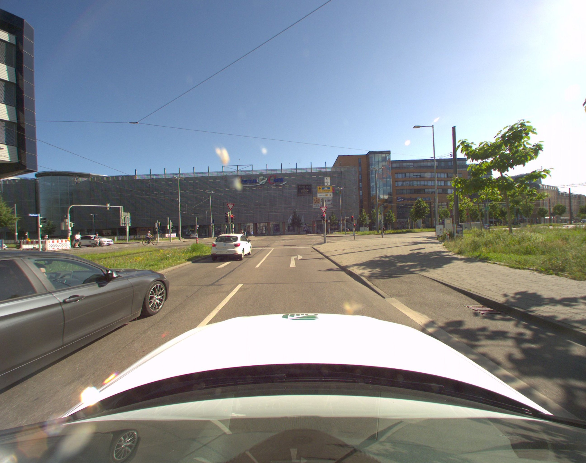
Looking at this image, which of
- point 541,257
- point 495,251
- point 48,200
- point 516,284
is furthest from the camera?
point 48,200

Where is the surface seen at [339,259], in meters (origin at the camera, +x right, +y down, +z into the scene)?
(2.11, 1.45, 10.87)

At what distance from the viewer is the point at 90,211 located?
78.8 metres

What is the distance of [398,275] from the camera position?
22.7ft

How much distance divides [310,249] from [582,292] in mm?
13827

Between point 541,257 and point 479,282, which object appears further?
point 541,257

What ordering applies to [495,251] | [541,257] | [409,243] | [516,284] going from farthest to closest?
[409,243], [495,251], [541,257], [516,284]

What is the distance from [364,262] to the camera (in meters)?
9.58

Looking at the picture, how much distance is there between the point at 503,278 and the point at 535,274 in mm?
999

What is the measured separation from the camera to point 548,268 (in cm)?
593

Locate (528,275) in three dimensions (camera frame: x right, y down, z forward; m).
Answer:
(6.02, 1.16, 5.70)

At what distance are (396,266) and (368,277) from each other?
6.54 feet

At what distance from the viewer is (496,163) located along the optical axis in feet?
40.5

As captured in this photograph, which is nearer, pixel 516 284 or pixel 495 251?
pixel 516 284

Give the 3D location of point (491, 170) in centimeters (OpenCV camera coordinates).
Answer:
(1107, -338, 1247)

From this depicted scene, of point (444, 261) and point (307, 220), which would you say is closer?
point (444, 261)

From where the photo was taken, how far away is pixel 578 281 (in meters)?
4.97

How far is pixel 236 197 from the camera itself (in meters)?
78.8

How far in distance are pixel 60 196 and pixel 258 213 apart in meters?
71.0

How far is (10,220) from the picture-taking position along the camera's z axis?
87.7 feet

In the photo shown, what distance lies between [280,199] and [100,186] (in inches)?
2563

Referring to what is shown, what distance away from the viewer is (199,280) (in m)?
7.14

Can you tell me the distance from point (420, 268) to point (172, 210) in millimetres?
87019
